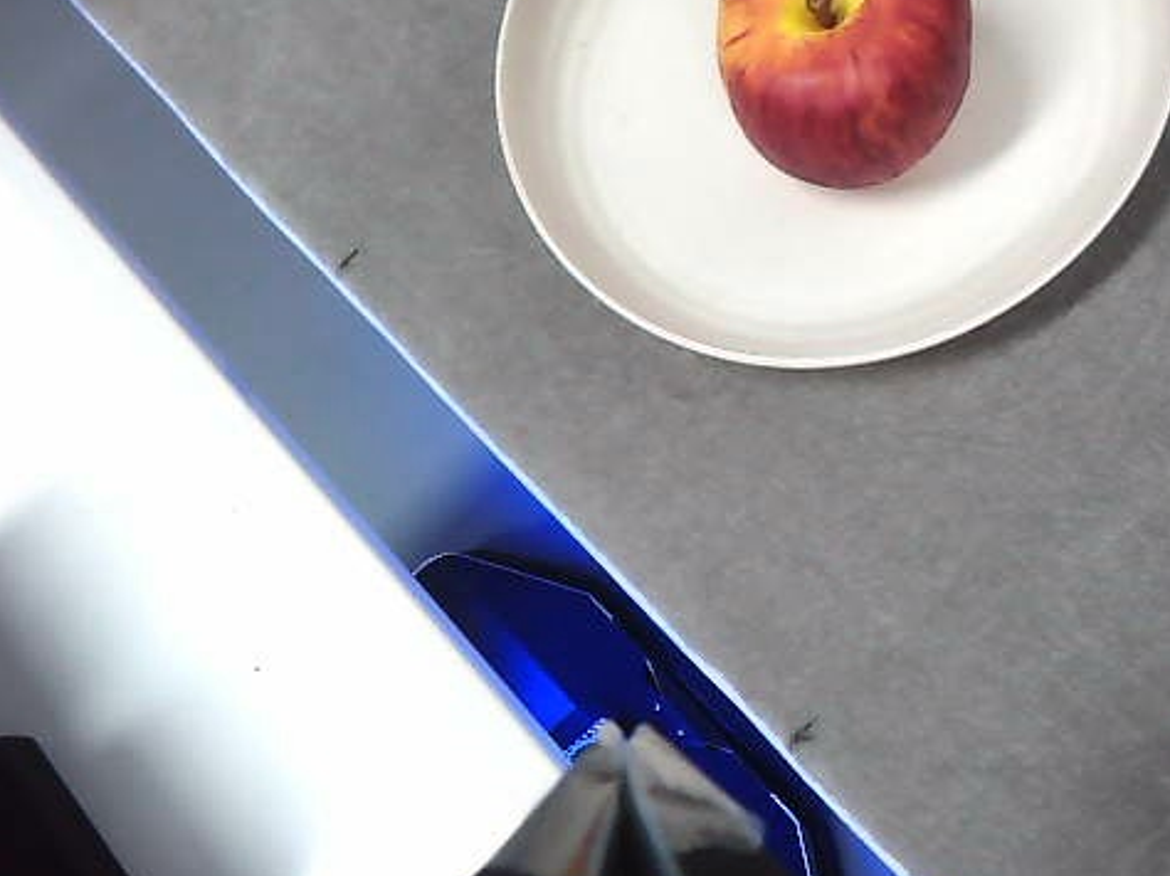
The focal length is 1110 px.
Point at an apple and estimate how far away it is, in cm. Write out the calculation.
Pixel: (840, 53)
Edges: (724, 74), (968, 74)
Size in the image = 968 − 724 = 244 px
True size ≈ 6.5 cm
Depth = focal length × true size ÷ size in the image = 1110 × 6.5 ÷ 244 = 29.6 cm
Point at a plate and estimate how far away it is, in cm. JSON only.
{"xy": [746, 262], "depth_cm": 34.9}
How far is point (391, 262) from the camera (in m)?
0.38
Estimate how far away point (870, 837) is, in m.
0.32
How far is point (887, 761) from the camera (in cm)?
31.7
